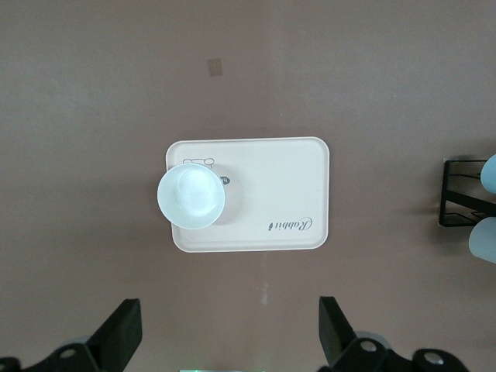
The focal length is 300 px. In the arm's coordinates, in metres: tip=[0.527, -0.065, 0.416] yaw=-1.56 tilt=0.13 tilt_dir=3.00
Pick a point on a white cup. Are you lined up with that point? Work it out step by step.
White cup: pixel (190, 193)
Where the gripper would land: (249, 174)
Offset right in the picture ≈ -0.111 m
Offset up in the picture ≈ -0.032 m
Picture right, in the arm's axes = (cos(yaw), sin(yaw)) = (cos(-1.56), sin(-1.56)) = (0.011, -1.000)
Picture up, in the arm's axes = (-sin(yaw), cos(yaw)) = (1.000, 0.011)
Move = offset right × picture right + offset up × picture up = -0.111 × (0.011, -1.000) + (-0.032) × (1.000, 0.011) = (-0.033, 0.111) m
Target = tip + move = (0.527, -0.065) + (-0.033, 0.111) = (0.494, 0.046) m
Length of the move = √((-0.033)² + 0.111²) = 0.116 m
Lined up (within 0.02 m)? 0.116 ≥ 0.02, so no
